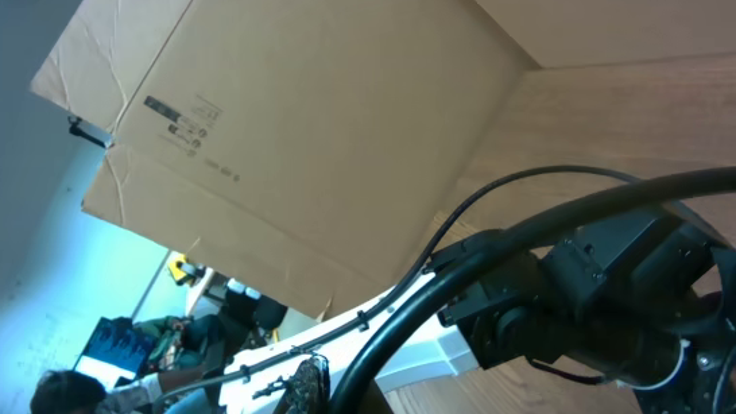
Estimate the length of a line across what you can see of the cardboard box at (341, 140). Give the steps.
Actual size ≈ 65.5 cm
Edge pixels: (170, 34), (439, 201)
Size in the image = √((439 - 170)² + (201 - 34)²) = 317 px
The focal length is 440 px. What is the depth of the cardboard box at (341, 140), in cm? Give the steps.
Distance = focal length × actual size / size in the image = 440 × 65.5 / 317 = 90.9 cm
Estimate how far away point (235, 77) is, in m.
0.815
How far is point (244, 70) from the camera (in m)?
0.818
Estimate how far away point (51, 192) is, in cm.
295.1
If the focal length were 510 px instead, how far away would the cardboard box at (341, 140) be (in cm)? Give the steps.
Distance = focal length × actual size / size in the image = 510 × 65.5 / 317 = 105.4 cm
